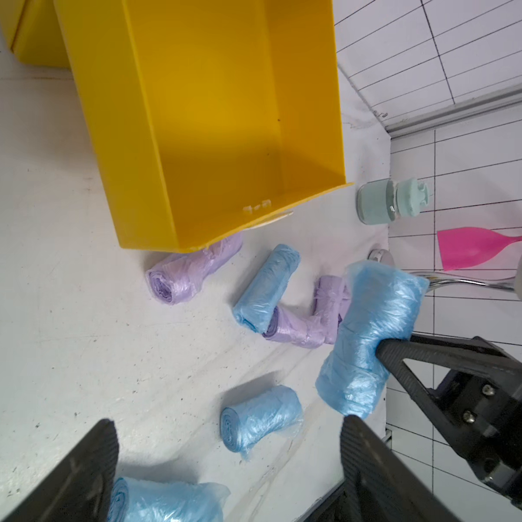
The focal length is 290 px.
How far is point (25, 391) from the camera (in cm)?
19.5
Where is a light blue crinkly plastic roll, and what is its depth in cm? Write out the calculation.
Pixel: (389, 292)
Edge pixels: (340, 412), (391, 267)
Apparent size = sqrt((391 - 340)**2 + (412 - 267)**2) = 154 px
Actual size ~ 10.7 cm
Distance from the camera = focal length * actual size / apparent size = 290 * 10.7 / 154 = 20.1 cm
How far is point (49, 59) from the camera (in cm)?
19.5
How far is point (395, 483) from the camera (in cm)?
6.6
